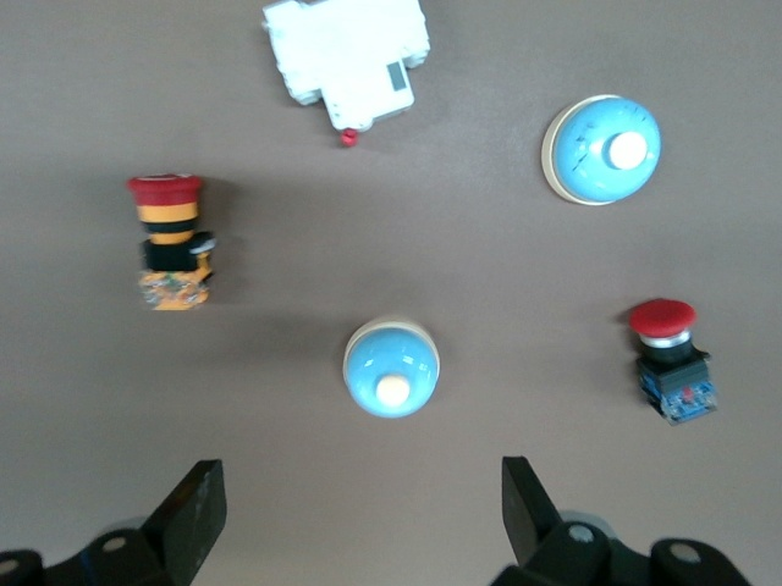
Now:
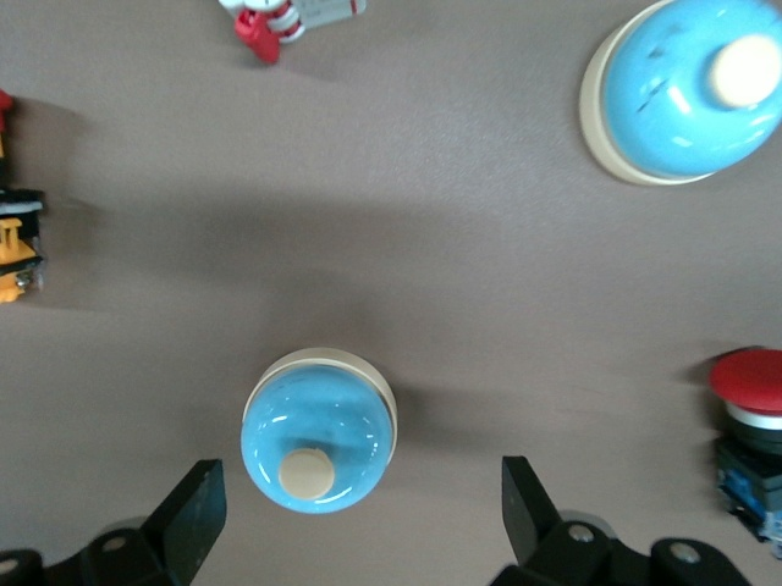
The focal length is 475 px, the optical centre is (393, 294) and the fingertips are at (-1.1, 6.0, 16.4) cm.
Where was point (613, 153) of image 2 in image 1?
[562, 188]
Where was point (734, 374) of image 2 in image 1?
[644, 316]
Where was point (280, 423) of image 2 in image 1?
[370, 364]
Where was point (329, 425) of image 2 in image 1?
[401, 363]
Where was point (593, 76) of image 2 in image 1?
[547, 144]
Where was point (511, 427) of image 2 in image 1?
[508, 358]
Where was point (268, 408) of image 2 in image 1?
[363, 356]
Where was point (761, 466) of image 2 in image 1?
[659, 370]
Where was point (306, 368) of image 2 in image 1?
[383, 330]
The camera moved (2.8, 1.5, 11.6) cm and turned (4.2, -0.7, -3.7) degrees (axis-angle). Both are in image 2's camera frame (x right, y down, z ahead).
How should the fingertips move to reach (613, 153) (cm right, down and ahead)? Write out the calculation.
Same point in image 1: (562, 188)
Lens distortion: small
Without the rotation = (562, 188) rotated by (-4.2, 0.7, 3.7) degrees = (572, 235)
Disparity in y = 235 - 153 = 82 px
Pixels from centre = 235 - 294 = -59 px
Depth = (focal length * move down - pixels from centre * move ahead) / disparity = (475 * 1.5 - (-59) * 11.6) / 82 = (712.5 - (-684.4)) / 82 = 1396.9 / 82 = 17.0 cm
Right of the camera = (x - centre x) * depth / focal length = (613 - 393) * 17.0 / 475 = 7.9 cm
Down from the camera = (y - centre y) * depth / focal length = (153 - 294) * 17.0 / 475 = -5.0 cm
From the fingertips = (right, down, depth) - fingertips = (7.9, -5.0, 17.0) - (-1.1, 6.0, 16.4) = (9.0, -11.0, 0.6) cm
Between the fingers? no
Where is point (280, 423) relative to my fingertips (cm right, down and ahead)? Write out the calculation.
Same point in image 1: (370, 364)
Lens distortion: small
Without the rotation = (370, 364) rotated by (-4.2, 0.7, 3.7) degrees = (370, 398)
Disparity in x = 370 - 280 = 90 px
Pixels from centre = 370 - 393 = -23 px
Depth = (focal length * move right - pixels from centre * move ahead) / disparity = (475 * 2.8 - (-23) * 11.6) / 90 = (1330 - (-266.8)) / 90 = 1596.8 / 90 = 17.7 cm
Right of the camera = (x - centre x) * depth / focal length = (280 - 393) * 17.7 / 475 = -4.2 cm
Down from the camera = (y - centre y) * depth / focal length = (423 - 294) * 17.7 / 475 = 4.8 cm
From the fingertips = (right, down, depth) - fingertips = (-4.2, 4.8, 17.7) - (-1.1, 6.0, 16.4) = (-3.1, -1.2, 1.3) cm
Between the fingers? no
